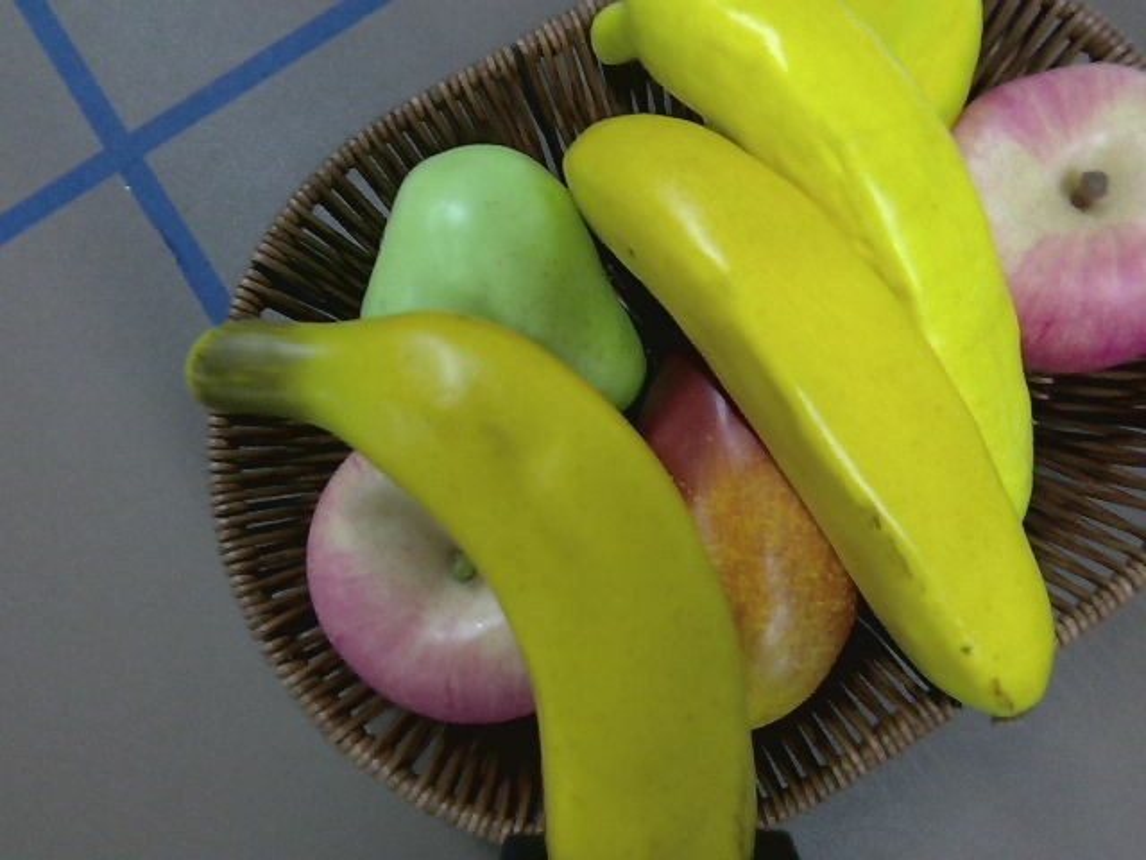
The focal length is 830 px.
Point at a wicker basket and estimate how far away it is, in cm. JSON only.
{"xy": [543, 88], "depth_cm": 26.1}
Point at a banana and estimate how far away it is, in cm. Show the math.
Pixel: (813, 348)
Opposite edges: (634, 114), (1048, 677)
Span in pixels = sqrt((1048 - 634)^2 + (677 - 114)^2) = 699 px
Physical span: about 16.2 cm
Distance = focal length * physical span / span in pixels = 830 * 16.2 / 699 = 19.2 cm
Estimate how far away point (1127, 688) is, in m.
0.269
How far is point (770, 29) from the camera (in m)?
0.186
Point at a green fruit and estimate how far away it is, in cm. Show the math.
Pixel: (487, 240)
Opposite edges: (391, 216), (617, 297)
Span in pixels = sqrt((617 - 391)^2 + (297 - 216)^2) = 240 px
Physical span: about 6.5 cm
Distance = focal length * physical span / span in pixels = 830 * 6.5 / 240 = 22.5 cm
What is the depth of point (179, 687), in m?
0.272
